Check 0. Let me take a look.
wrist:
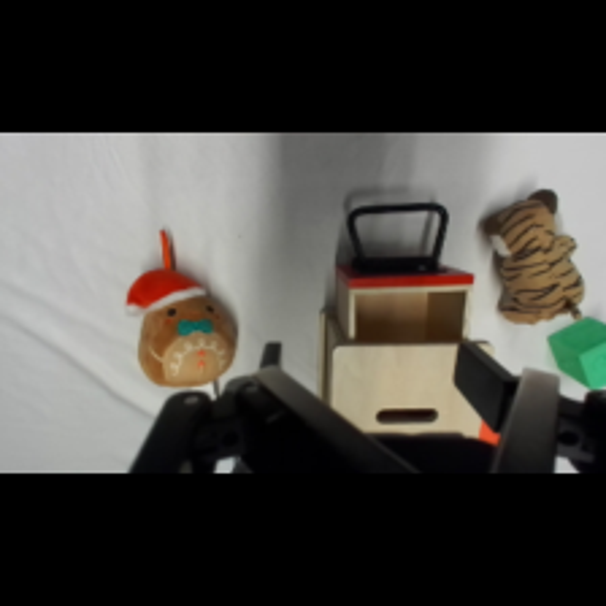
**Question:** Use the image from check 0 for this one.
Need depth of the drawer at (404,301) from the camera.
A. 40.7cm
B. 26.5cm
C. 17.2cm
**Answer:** A

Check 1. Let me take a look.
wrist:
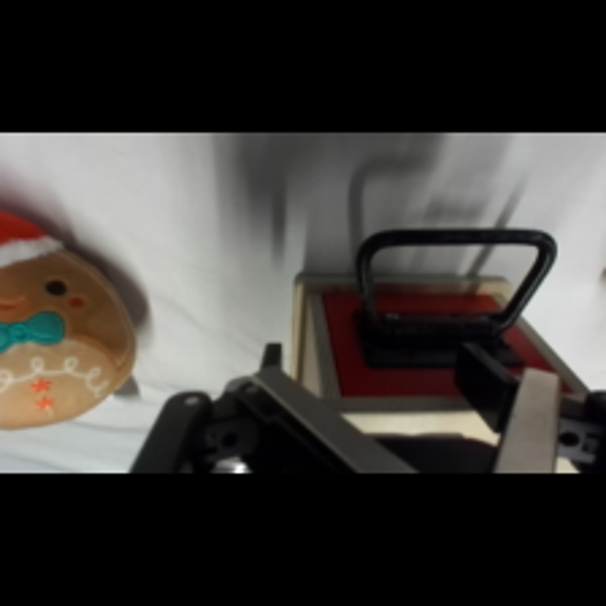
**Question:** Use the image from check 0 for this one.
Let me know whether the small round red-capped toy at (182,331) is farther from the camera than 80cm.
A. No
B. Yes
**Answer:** A

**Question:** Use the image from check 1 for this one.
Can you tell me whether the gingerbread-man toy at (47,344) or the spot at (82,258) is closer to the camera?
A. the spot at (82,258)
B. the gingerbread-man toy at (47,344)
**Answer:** B

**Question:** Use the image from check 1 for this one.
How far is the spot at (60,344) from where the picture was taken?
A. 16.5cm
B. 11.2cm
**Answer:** A

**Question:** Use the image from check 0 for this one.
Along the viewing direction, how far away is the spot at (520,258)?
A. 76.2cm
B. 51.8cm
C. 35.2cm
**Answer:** C

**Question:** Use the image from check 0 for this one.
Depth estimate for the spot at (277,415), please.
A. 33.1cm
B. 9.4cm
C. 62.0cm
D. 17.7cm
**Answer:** B

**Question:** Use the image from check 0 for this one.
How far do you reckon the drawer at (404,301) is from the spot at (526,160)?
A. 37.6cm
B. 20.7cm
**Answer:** B

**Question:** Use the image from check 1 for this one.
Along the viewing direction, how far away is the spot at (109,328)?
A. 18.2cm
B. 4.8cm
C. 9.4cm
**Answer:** A

